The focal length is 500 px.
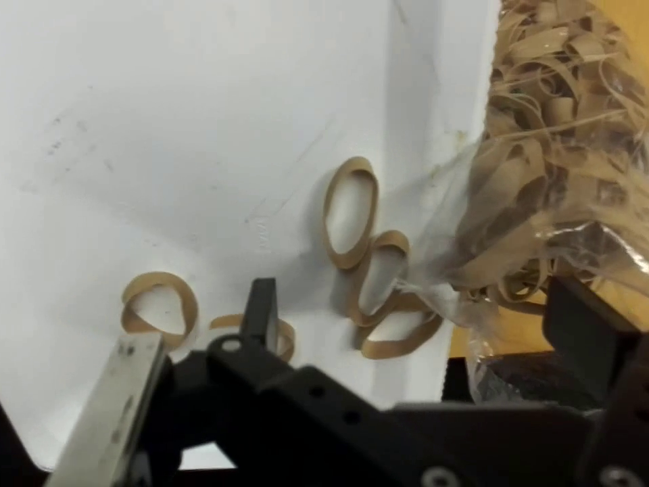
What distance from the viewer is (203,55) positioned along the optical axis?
202 millimetres

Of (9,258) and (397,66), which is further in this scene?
(9,258)

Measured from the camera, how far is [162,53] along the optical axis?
0.201m

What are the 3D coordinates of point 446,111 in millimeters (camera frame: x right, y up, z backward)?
(52, 56, -212)

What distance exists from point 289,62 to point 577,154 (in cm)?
14.2

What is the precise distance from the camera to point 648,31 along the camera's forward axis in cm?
33.7

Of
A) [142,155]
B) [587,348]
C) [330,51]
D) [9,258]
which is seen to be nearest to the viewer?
[587,348]

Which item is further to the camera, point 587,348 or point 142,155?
point 142,155

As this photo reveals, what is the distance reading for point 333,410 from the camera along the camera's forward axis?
3.36 inches

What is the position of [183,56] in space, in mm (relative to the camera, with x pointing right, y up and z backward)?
(-57, 76, -202)

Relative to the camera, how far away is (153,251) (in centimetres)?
24.9

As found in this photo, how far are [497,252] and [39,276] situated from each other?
0.228m

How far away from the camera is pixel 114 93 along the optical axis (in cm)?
20.9

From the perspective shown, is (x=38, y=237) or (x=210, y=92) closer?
(x=210, y=92)

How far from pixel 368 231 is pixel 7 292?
19.0 cm

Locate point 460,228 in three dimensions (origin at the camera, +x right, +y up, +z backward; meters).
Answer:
(0.065, 0.007, -0.237)

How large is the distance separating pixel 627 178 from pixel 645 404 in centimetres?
18.1

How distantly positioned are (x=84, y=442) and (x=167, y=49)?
16.2cm

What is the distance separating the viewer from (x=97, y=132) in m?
0.217

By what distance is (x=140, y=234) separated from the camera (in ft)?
0.800

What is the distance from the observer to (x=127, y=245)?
24.7 cm

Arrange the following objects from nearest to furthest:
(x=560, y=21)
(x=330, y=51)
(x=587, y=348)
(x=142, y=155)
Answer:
(x=587, y=348), (x=330, y=51), (x=142, y=155), (x=560, y=21)

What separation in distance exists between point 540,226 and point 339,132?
98 millimetres
